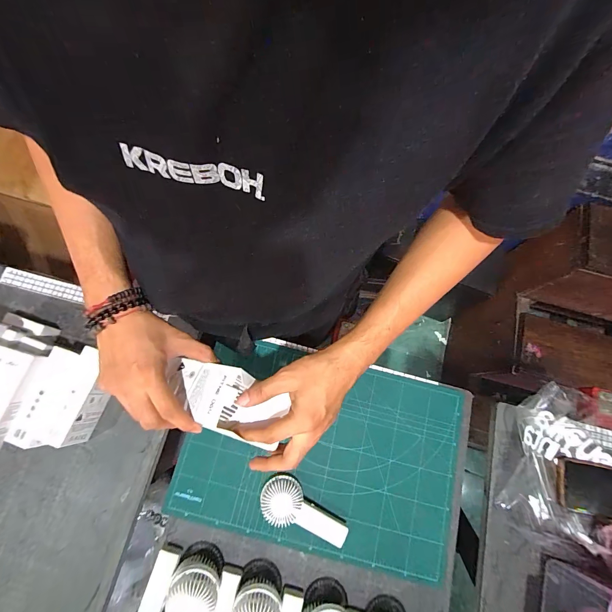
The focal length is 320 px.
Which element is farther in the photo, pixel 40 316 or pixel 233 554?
pixel 40 316

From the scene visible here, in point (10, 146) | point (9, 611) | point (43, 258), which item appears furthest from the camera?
point (43, 258)

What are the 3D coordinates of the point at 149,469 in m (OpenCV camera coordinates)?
(-0.256, 0.268, 0.520)

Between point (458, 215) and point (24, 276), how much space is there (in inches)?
29.04

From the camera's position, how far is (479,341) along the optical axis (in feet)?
3.787

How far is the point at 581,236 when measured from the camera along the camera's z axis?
857 millimetres

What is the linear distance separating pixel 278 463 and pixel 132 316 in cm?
22.9

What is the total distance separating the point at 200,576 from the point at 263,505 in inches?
4.44

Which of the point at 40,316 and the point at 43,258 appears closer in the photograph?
the point at 40,316

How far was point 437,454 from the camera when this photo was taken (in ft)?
1.763

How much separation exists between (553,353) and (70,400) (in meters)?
1.230

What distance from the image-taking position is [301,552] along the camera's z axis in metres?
0.496

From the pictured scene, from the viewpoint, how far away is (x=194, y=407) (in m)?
0.366

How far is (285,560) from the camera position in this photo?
49.4 cm

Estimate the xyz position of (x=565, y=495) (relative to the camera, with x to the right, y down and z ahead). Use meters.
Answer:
(0.430, 0.314, 0.526)

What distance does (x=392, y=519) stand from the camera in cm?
51.0

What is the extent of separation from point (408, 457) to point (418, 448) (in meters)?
0.023

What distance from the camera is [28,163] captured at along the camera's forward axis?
1159 millimetres

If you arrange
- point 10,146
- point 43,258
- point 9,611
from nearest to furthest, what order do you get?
point 9,611 < point 10,146 < point 43,258

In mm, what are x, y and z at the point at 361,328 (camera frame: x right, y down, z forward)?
(61, 25, 351)

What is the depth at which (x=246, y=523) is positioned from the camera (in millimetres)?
500

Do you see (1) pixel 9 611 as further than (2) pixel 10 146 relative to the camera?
No

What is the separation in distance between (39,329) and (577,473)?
3.106ft
